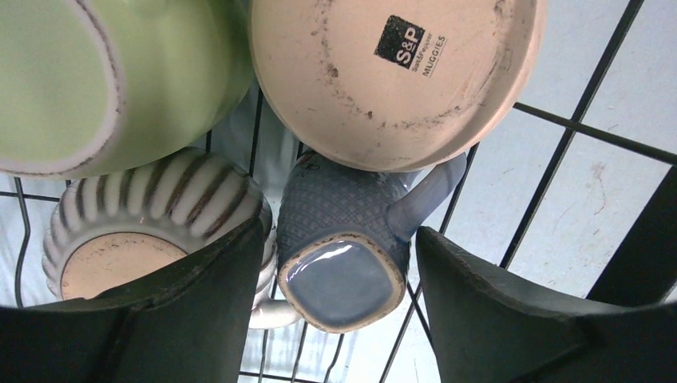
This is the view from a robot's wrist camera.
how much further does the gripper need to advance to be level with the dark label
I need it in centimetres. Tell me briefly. About 0.7 cm along the axis.
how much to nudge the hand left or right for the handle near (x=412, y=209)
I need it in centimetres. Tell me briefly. I'd say 2.9 cm to the right.
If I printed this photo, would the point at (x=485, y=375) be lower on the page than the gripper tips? Yes.
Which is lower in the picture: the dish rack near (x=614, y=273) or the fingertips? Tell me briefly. The dish rack near (x=614, y=273) is lower in the picture.
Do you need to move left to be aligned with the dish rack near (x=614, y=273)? no
